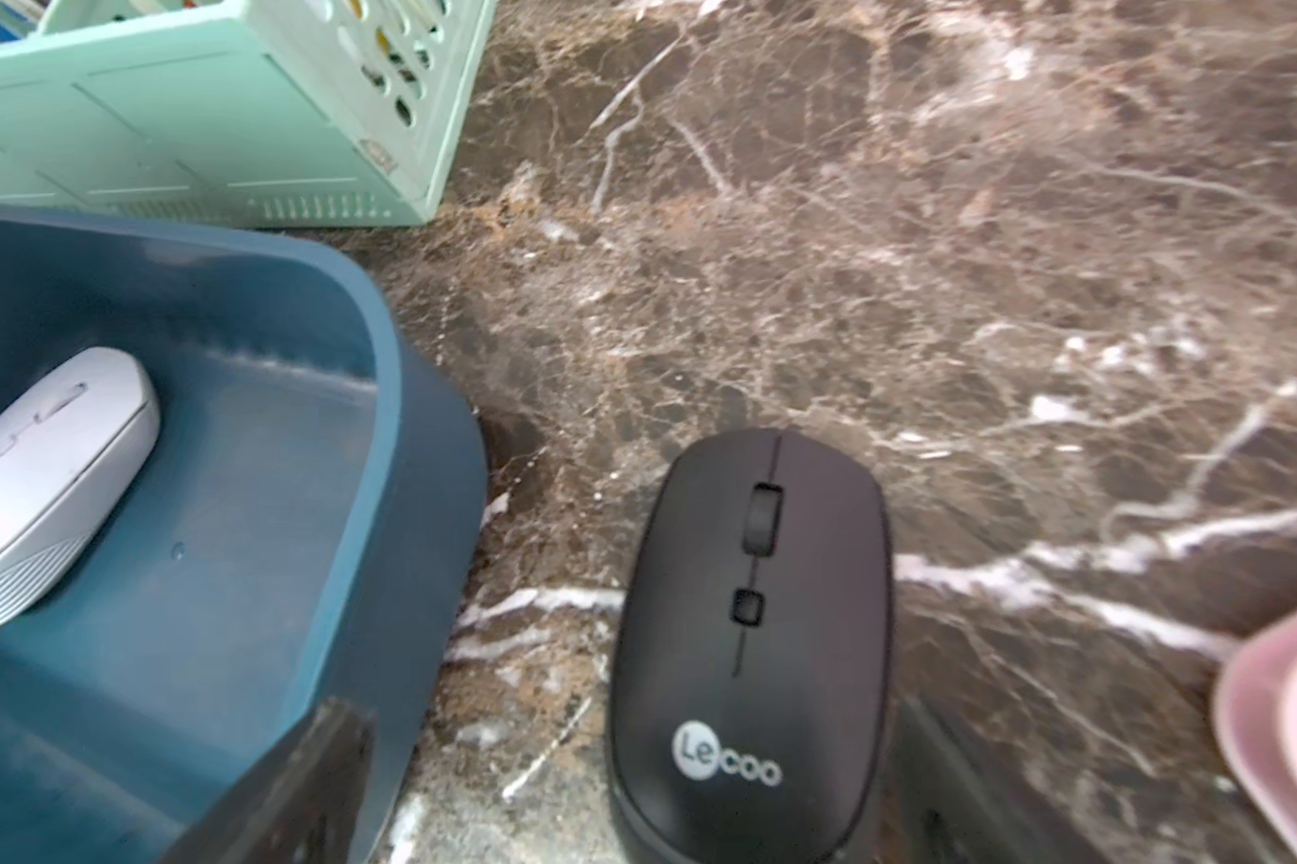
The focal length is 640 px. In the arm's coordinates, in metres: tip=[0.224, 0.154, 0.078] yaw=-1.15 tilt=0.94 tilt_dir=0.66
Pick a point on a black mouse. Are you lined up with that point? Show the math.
Black mouse: at (755, 625)
Where the gripper would land if lowered straight down: (681, 728)
Offset right in the image ≈ 0.016 m
Offset up in the image ≈ 0.018 m
Image right, in the arm's axes = (cos(yaw), sin(yaw)) = (cos(-1.15), sin(-1.15)) = (0.408, -0.913)
Image up, in the arm's axes = (-sin(yaw), cos(yaw)) = (0.913, 0.408)
Move = offset right * image right + offset up * image up = 0.016 * (0.408, -0.913) + 0.018 * (0.913, 0.408) = (0.023, -0.007) m
Goal = tip + move = (0.224, 0.154) + (0.023, -0.007) = (0.247, 0.147) m
Length of the move = sqrt(0.023^2 + (-0.007)^2) = 0.024 m
Lined up (within 0.02 m)? 0.024 >= 0.02, so no
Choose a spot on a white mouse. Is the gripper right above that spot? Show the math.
White mouse: at (16, 506)
Where the gripper would land if lowered straight down: (681, 728)
Offset right in the image ≈ -0.226 m
Offset up in the image ≈ 0.058 m
Image right, in the arm's axes = (cos(yaw), sin(yaw)) = (cos(-1.15), sin(-1.15)) = (0.408, -0.913)
Image up, in the arm's axes = (-sin(yaw), cos(yaw)) = (0.913, 0.408)
Move = offset right * image right + offset up * image up = -0.226 * (0.408, -0.913) + 0.058 * (0.913, 0.408) = (-0.039, 0.230) m
Goal = tip + move = (0.224, 0.154) + (-0.039, 0.230) = (0.185, 0.384) m
Length of the move = sqrt((-0.039)^2 + 0.230^2) = 0.233 m
Lined up (within 0.02 m)? 0.233 >= 0.02, so no
